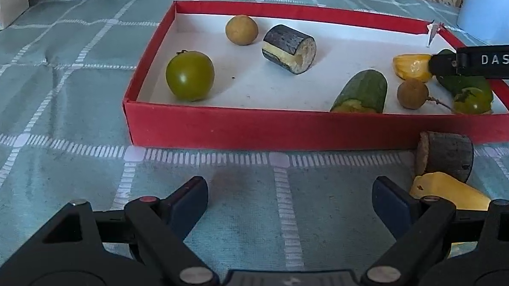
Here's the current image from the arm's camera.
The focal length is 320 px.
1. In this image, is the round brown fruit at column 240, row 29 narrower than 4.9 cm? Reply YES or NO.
YES.
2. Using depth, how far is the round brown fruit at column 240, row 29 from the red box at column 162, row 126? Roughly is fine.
15 cm.
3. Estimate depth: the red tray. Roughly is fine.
17 cm.
